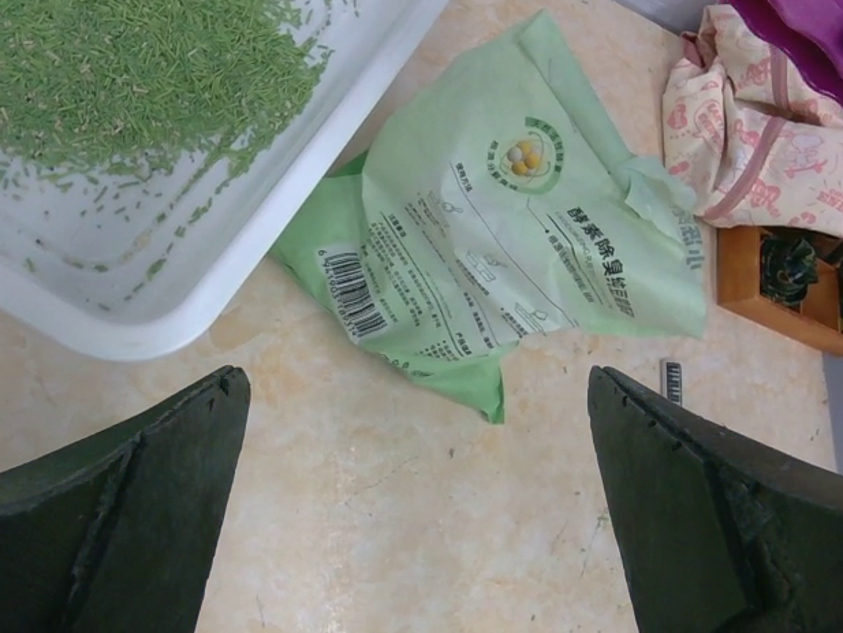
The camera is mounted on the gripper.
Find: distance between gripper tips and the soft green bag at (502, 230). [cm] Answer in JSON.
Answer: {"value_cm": 21.3}
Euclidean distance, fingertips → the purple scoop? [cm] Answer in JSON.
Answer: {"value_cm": 16.7}
